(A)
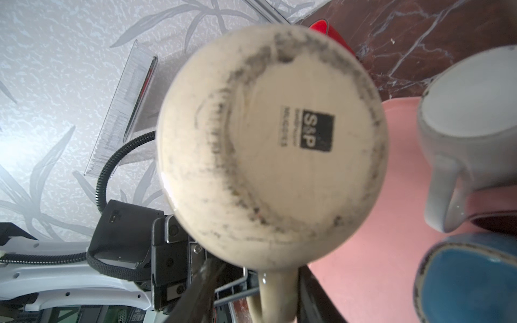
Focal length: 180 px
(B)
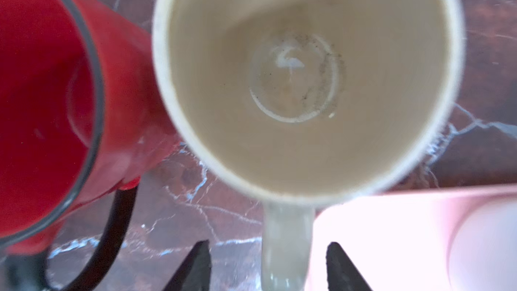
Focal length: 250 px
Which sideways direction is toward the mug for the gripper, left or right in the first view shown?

Right.

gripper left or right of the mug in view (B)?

Right.

